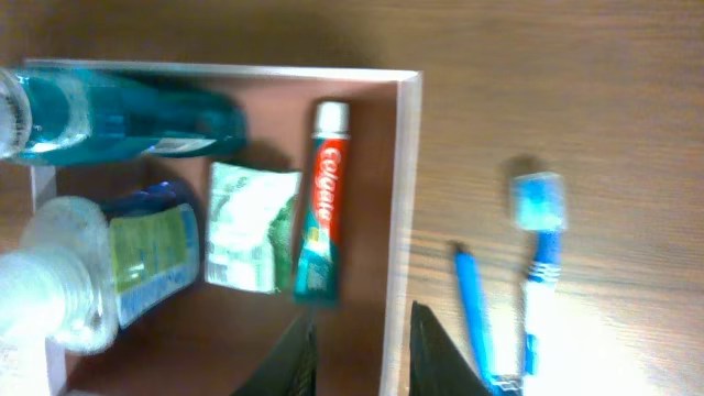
**Question:** By the rule that equal-sized things look smaller with distance, which of two equal-sized objects at these positions would seem largest, the red-and-green toothpaste tube or the blue mouthwash bottle near [81, 116]?
**Answer:** the blue mouthwash bottle

**Question:** To get the blue mouthwash bottle near [81, 116] sharp after focusing on the red-and-green toothpaste tube, would the focus have to move farther out?
**Answer:** no

**Question:** If the red-and-green toothpaste tube slid into the blue mouthwash bottle near [81, 116], which way would the blue mouthwash bottle near [81, 116] get knocked from the camera's view, right or left?
**Answer:** left

**Question:** A person stands in front of the camera, facing it. Which of their hands, right or left, is nearer to the blue mouthwash bottle near [81, 116]?
**Answer:** right

